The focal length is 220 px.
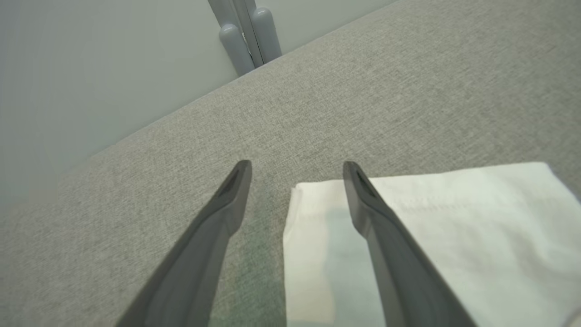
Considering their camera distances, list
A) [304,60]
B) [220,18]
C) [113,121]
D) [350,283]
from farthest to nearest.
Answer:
1. [113,121]
2. [220,18]
3. [304,60]
4. [350,283]

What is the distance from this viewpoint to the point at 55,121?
0.37m

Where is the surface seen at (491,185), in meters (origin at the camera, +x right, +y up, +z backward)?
(0.094, -0.014, -0.100)

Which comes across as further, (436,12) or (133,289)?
(436,12)

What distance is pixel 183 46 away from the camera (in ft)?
1.28

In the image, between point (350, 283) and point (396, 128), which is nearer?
point (350, 283)

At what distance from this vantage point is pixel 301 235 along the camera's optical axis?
10.6 centimetres

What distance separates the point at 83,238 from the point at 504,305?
0.21 metres

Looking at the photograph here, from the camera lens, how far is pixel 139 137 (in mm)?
163

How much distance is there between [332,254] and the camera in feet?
0.33

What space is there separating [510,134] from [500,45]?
2.93 inches

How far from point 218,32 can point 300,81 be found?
1.099ft

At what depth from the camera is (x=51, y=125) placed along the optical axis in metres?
0.37

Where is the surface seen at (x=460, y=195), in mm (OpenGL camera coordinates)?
(79, -18, -101)

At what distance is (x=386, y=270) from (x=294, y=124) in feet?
0.31

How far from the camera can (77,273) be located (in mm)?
113

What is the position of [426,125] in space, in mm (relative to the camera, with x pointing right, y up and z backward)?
(77, 17, -123)

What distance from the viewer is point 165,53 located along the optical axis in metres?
0.39

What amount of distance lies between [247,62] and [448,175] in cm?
45.1

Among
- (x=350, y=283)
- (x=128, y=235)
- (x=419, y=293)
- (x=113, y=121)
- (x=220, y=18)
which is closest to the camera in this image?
(x=419, y=293)

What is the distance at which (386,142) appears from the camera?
0.12m

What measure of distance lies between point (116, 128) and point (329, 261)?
519 millimetres
